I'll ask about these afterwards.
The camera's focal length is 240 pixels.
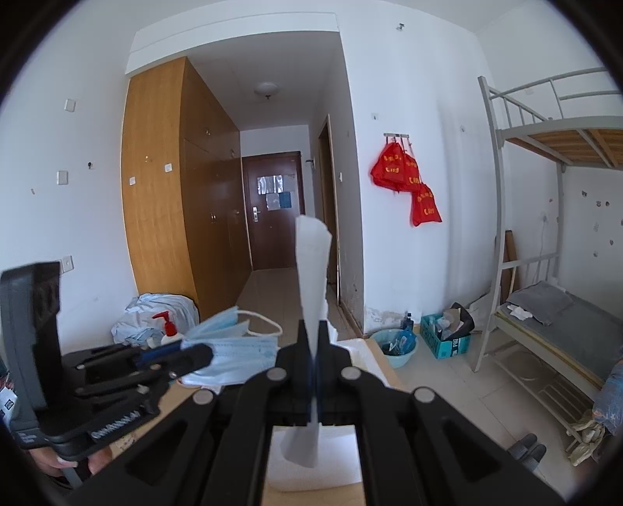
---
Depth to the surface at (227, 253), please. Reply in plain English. I'd estimate 2.73 m.
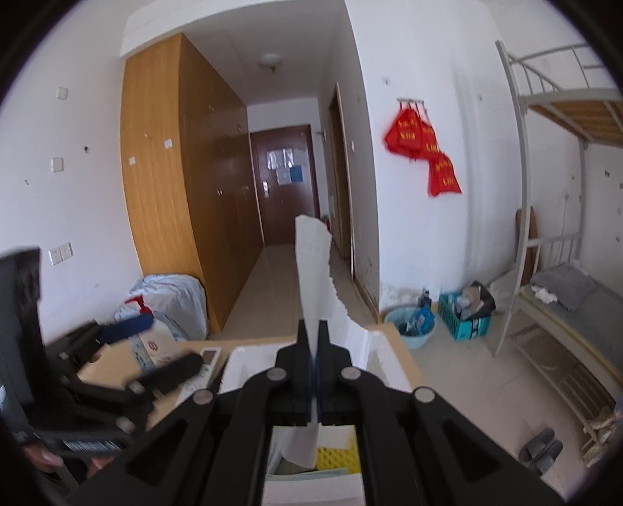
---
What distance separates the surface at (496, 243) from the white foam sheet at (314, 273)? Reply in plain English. ~2.12 m
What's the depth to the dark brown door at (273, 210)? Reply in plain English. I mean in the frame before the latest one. I'd say 4.04 m.
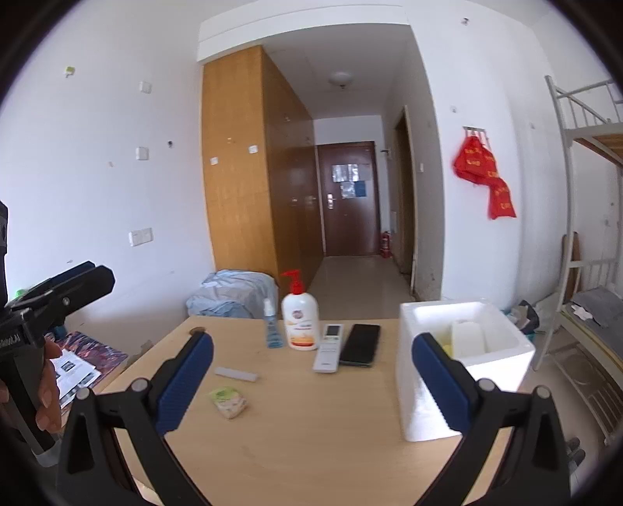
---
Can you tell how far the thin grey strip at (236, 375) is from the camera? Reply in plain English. Maybe 0.47 m.
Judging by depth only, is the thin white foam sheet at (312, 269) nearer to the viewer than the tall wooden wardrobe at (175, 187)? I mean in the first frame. Yes.
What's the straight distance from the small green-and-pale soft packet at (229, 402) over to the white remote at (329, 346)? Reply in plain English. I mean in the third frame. I'd say 0.26 m.
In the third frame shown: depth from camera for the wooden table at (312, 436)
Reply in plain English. Its depth is about 0.31 m.
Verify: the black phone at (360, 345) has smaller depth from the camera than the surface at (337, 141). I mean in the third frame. Yes.
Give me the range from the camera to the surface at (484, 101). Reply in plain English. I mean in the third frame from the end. 0.83 m from the camera.
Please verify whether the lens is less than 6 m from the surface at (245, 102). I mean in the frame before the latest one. Yes.
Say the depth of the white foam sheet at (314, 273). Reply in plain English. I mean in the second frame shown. Depth: 0.11 m.
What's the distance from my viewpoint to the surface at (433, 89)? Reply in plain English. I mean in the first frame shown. About 1.35 m.
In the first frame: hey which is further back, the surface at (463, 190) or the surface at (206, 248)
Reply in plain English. Looks like the surface at (206, 248).
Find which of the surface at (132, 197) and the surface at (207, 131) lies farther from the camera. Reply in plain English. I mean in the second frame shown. The surface at (207, 131) is farther.
